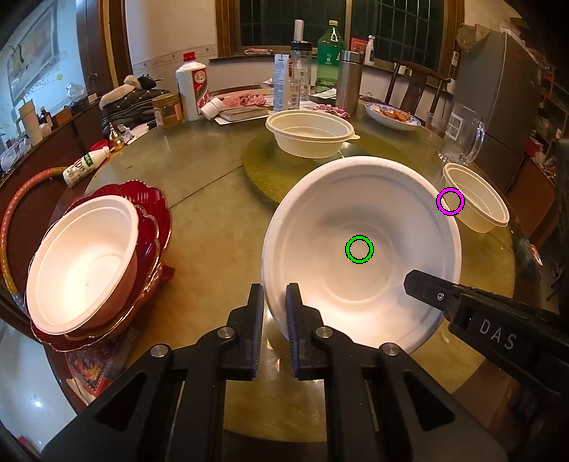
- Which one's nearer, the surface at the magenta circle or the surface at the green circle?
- the surface at the green circle
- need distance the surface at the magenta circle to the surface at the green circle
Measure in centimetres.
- 23.2 cm
